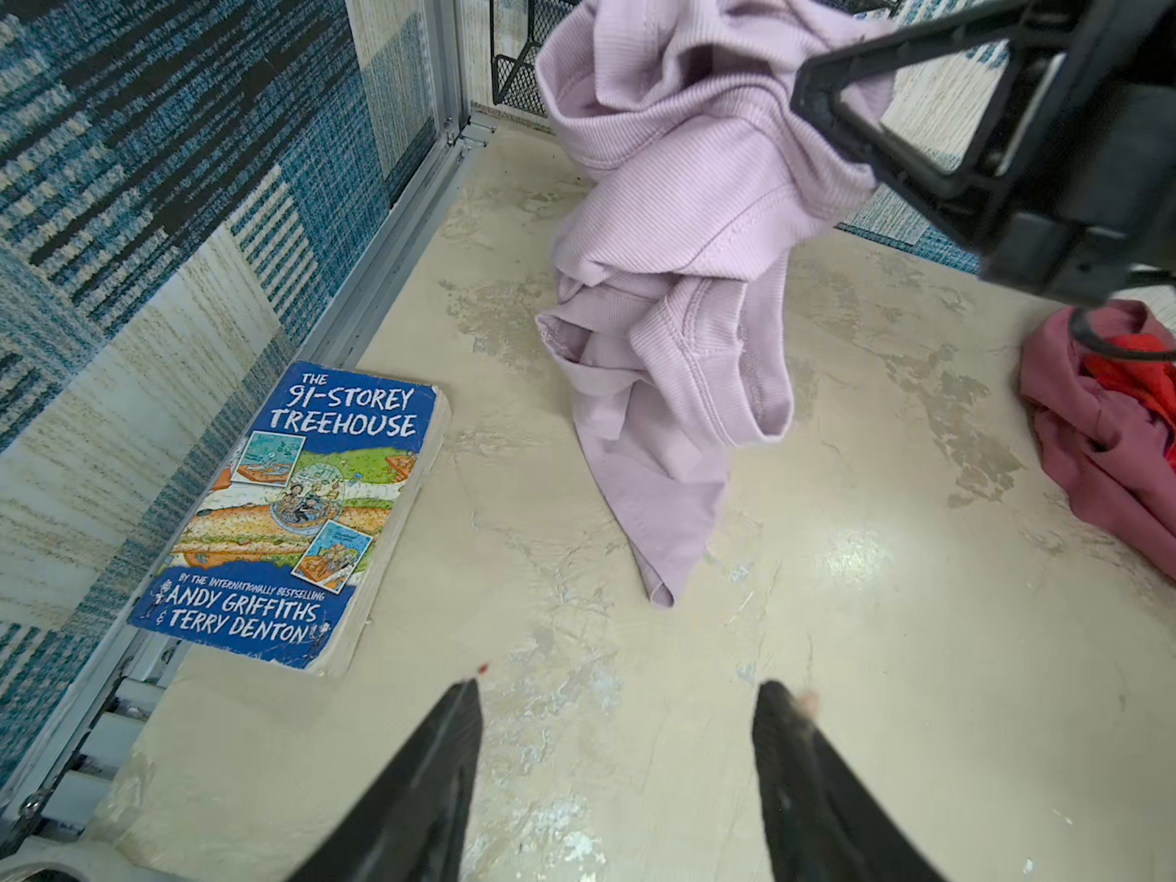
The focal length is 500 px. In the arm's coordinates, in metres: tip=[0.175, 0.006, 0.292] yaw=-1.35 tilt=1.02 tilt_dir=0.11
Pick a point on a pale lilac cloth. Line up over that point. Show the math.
Pale lilac cloth: pixel (665, 78)
Going straight down, the gripper lands at: (535, 739)
Gap right in the image: about 0.027 m
Gap up in the image: about 0.239 m
Image right, in the arm's axes = (cos(yaw), sin(yaw)) = (cos(-1.35), sin(-1.35)) = (0.219, -0.976)
Image up, in the arm's axes = (-sin(yaw), cos(yaw)) = (0.976, 0.219)
Move = gap right * image right + gap up * image up = 0.027 * (0.219, -0.976) + 0.239 * (0.976, 0.219) = (0.239, 0.026) m
Target = tip + move = (0.175, 0.006) + (0.239, 0.026) = (0.414, 0.032) m
Length of the move = sqrt(0.239^2 + 0.026^2) = 0.240 m
Lined up to begin with (within 0.02 m)? 0.240 >= 0.02, so no
